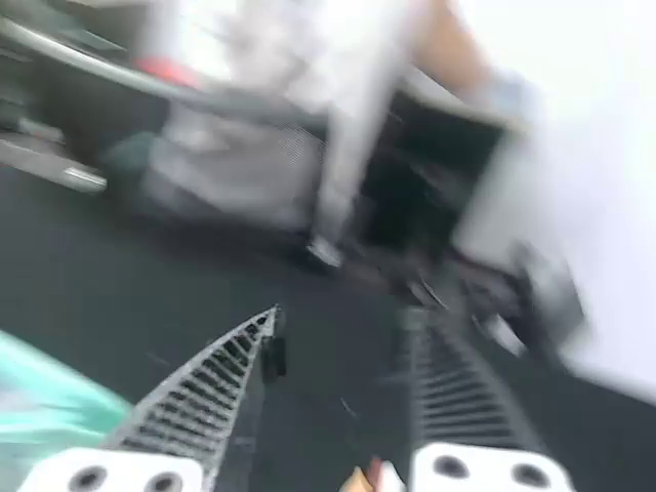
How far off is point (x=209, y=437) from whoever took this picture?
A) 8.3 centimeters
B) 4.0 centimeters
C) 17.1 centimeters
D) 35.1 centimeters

A) 8.3 centimeters

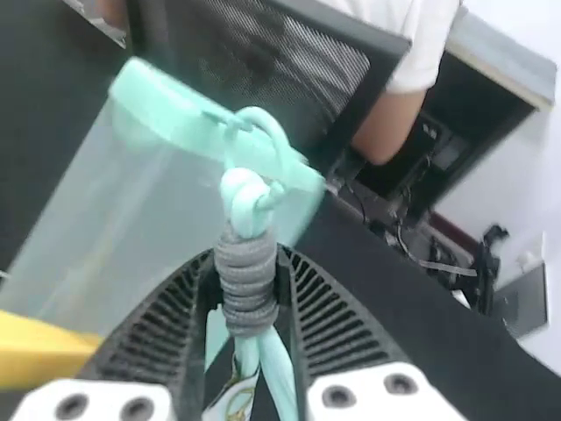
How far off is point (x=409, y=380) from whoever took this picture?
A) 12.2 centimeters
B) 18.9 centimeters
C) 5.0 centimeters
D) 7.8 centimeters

D) 7.8 centimeters

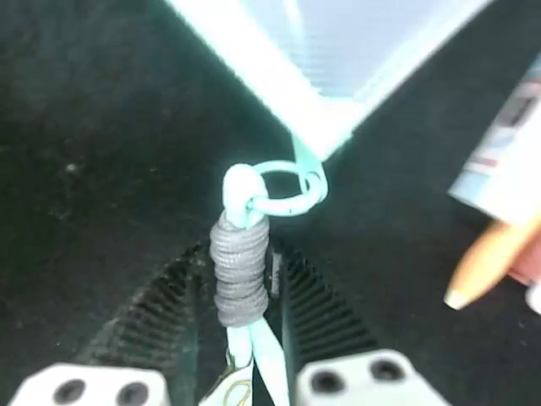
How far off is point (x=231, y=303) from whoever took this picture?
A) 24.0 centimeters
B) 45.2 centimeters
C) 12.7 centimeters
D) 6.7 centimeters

C) 12.7 centimeters

